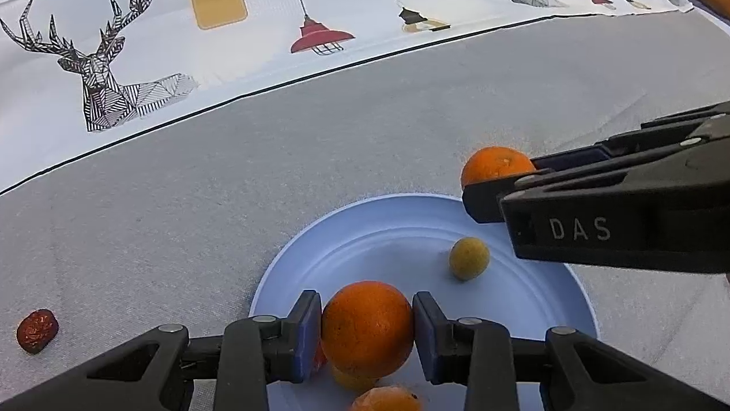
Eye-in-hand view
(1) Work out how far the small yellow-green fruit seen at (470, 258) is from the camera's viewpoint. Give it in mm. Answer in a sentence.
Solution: Looking through the camera, the small yellow-green fruit seen at (470, 258) is about 252 millimetres away.
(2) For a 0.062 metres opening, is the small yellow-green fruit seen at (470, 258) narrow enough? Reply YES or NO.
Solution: YES
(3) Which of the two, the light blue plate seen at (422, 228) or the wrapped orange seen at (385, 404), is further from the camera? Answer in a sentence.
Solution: Between the light blue plate seen at (422, 228) and the wrapped orange seen at (385, 404), the more distant from the lens is the light blue plate.
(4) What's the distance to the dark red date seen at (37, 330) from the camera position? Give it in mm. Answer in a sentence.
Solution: Along the camera's viewing axis, the dark red date seen at (37, 330) is 197 millimetres out.
